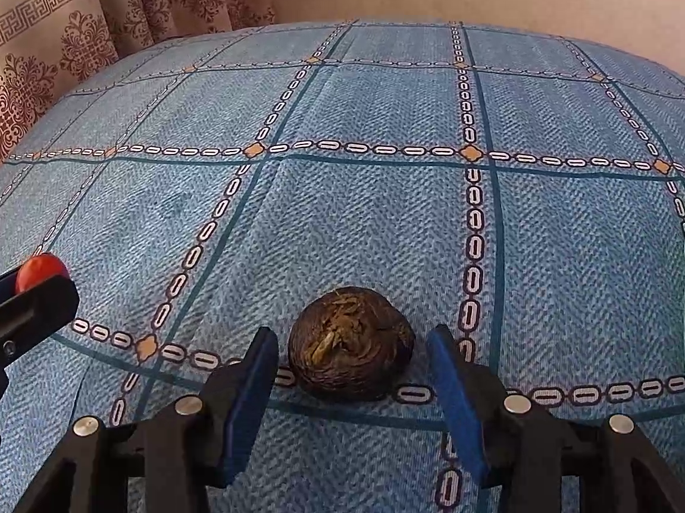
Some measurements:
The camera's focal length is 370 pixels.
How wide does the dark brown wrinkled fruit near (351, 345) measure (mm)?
39 mm
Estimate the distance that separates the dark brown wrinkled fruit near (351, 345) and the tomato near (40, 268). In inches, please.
4.7 in
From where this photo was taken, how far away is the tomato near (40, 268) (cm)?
10.1 cm
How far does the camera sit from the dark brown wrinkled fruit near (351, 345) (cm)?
10.6 cm
